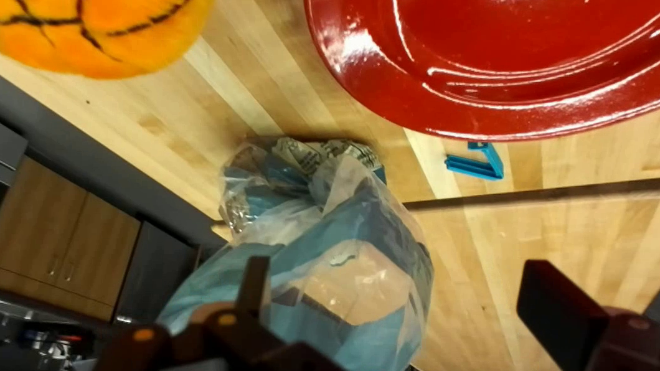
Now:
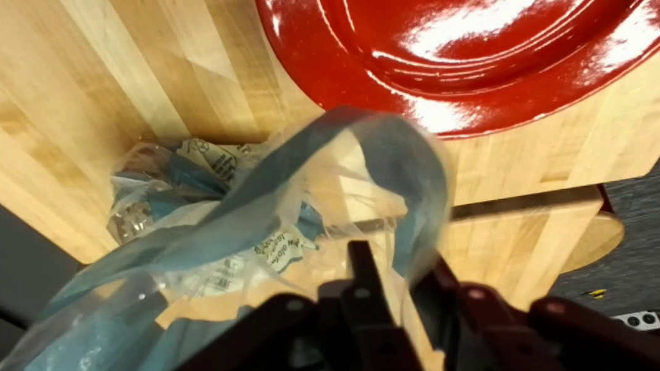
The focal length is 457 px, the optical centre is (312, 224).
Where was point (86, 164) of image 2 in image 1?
[208, 154]
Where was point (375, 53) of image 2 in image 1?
[432, 73]
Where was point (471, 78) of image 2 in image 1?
[536, 87]
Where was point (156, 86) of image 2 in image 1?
[253, 100]
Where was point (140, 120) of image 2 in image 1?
[244, 124]
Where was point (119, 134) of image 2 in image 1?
[230, 134]
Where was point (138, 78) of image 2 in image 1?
[238, 96]
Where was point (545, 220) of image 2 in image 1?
[655, 204]
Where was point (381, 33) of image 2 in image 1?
[438, 56]
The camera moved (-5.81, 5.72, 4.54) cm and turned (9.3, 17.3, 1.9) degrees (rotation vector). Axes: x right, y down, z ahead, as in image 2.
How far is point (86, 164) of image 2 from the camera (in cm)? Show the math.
Match in image 1: (208, 154)
Lens distortion: small
Corrected for the turn = (208, 154) rotated by (-9.3, -17.3, -1.9) degrees = (48, 232)
Shift in y = 232 - 164 = 68 px
Pixels from centre = 232 - 224 = 8 px
Depth = (focal length × move down - pixels from centre × move ahead) / shift = (457 × 5.72 - 8 × 4.54) / 68 = (2614.04 - 36.32) / 68 = 2577.72 / 68 = 37.9 cm
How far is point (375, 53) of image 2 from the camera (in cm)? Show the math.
Match in image 1: (432, 73)
Lens distortion: small
Corrected for the turn = (432, 73) rotated by (-9.3, -17.3, -1.9) degrees = (286, 154)
Shift in y = 154 - 53 = 101 px
Pixels from centre = 154 - 224 = -70 px
Depth = (focal length × move down - pixels from centre × move ahead) / shift = (457 × 5.72 - (-70) × 4.54) / 101 = (2614.04 - (-317.8)) / 101 = 2931.84 / 101 = 29.0 cm
